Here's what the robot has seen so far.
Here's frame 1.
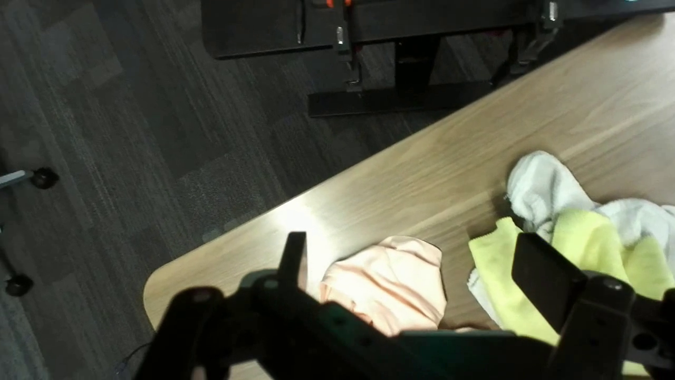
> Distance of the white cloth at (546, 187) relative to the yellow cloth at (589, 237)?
around 7.2 cm
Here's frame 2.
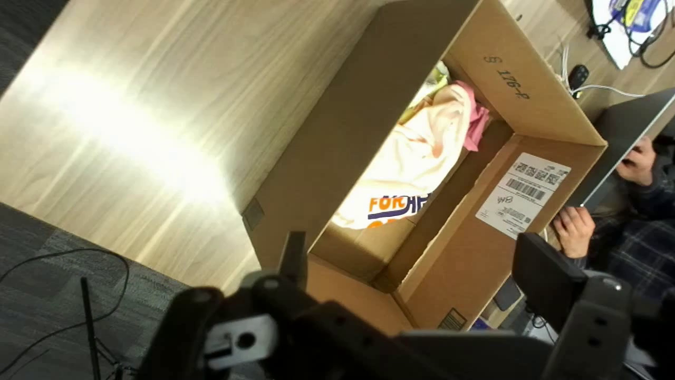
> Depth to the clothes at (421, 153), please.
around 69.9 cm
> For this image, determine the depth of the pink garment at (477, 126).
around 75.5 cm
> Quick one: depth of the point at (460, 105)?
around 65.5 cm
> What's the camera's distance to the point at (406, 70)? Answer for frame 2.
around 46.5 cm
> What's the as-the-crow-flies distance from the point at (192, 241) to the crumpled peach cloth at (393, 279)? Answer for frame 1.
around 100.5 cm
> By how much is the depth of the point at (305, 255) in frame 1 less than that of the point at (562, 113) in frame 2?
45.8 cm
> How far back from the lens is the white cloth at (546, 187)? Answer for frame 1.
around 46.7 cm
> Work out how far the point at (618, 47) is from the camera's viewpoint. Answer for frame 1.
around 47.8 cm
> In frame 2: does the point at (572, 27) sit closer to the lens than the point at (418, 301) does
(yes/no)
no
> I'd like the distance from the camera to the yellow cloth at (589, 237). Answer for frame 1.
around 43.4 cm
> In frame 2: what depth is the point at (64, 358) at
around 143.3 cm
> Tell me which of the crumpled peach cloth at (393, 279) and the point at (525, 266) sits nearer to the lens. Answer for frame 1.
the point at (525, 266)
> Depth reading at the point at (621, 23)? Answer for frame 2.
around 86.9 cm
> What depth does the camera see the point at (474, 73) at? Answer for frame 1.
around 118.0 cm
